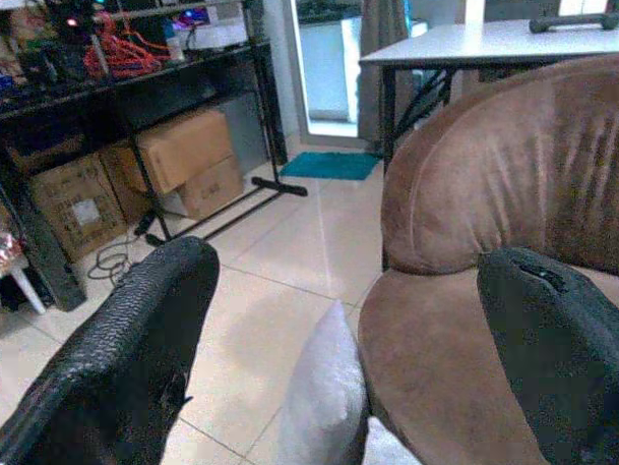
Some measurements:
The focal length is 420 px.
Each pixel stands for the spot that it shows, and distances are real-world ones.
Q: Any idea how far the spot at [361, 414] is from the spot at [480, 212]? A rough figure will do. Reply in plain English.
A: Going straight from the spot at [361, 414] to the spot at [480, 212] covers 0.43 m.
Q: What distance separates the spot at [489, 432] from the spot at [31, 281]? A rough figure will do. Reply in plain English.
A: The 3D distance between the spot at [489, 432] and the spot at [31, 281] comes to 1.56 m.
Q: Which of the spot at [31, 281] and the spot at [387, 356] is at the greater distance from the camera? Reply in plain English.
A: In terms of distance to the camera, between the spot at [31, 281] and the spot at [387, 356] the larger belongs to the spot at [31, 281].
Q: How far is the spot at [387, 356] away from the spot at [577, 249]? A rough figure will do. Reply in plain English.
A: The real-world distance between the spot at [387, 356] and the spot at [577, 249] is approximately 0.43 m.
